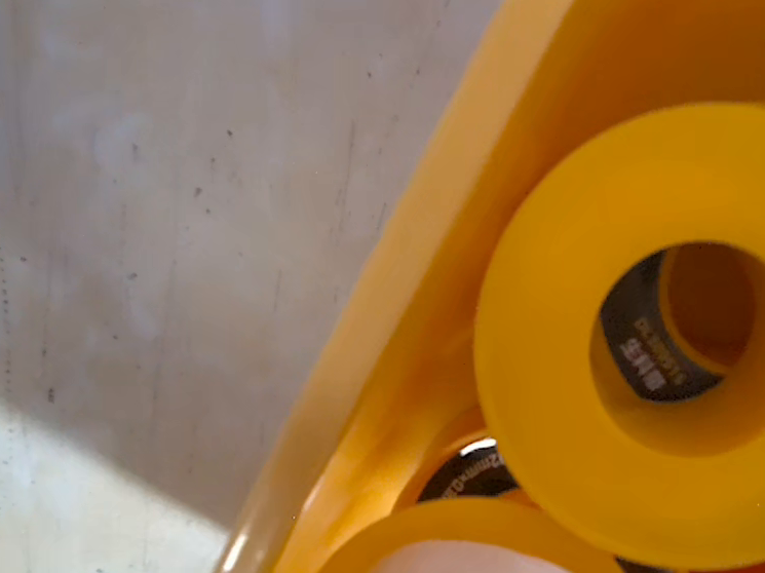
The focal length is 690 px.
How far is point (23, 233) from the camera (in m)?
0.145
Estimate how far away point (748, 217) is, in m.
0.088
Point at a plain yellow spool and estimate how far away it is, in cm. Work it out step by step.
Location: (706, 483)
Edges: (706, 105), (706, 568)
Size in the image = 568 - 105 = 463 px
True size: about 5.8 cm
Distance = focal length * true size / size in the image = 690 * 5.8 / 463 = 8.6 cm
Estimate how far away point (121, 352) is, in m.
0.149
